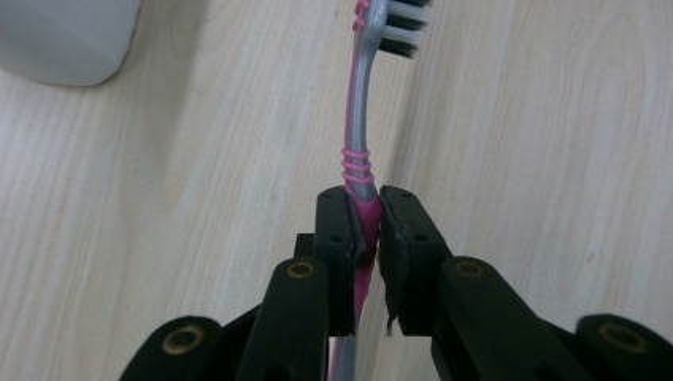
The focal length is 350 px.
how far is it the spot at pixel (x=603, y=148) to the toothbrush @ (x=359, y=135)
Roughly is fine. Reply in plain English.
Answer:
Looks like 5 in.
Which of the toothbrush @ (x=359, y=135) and the spot at pixel (x=76, y=192) is at the greater distance from the camera? Reply in plain English.
Answer:
The spot at pixel (x=76, y=192).
Distance of the spot at pixel (x=76, y=192) relative to the spot at pixel (x=434, y=73)? Roughly is fine. Reply in plain English.
Answer:
7 in or so.
Please estimate how far the spot at pixel (x=178, y=16) lies from the spot at pixel (x=75, y=242). Roughly is fine. Reply in plain English.
Answer:
Around 5 in, point to point.
Looking at this photo, what's the depth of the spot at pixel (x=91, y=157)? Roughly is fine. Reply in plain English.
Answer:
I'd estimate 6 in.
The spot at pixel (x=434, y=73) closer than 3 in to the lens? True or false?
Answer:
False
